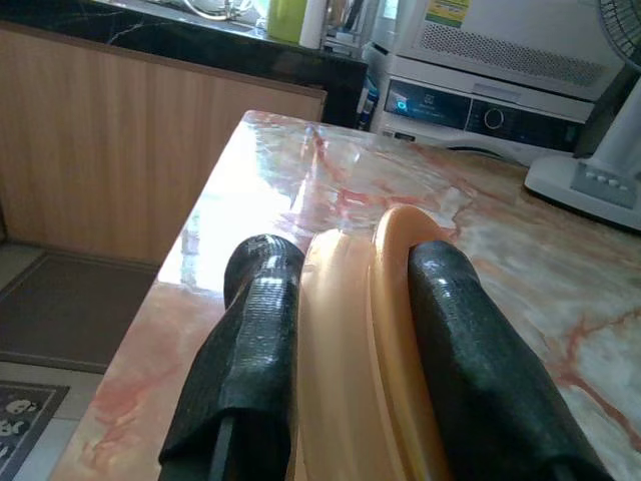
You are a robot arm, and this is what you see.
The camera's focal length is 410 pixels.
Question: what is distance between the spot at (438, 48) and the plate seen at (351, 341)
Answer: 99.5 centimeters

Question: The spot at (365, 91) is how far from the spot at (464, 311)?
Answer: 104.2 centimeters

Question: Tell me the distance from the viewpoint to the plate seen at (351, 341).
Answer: 7.3 centimeters

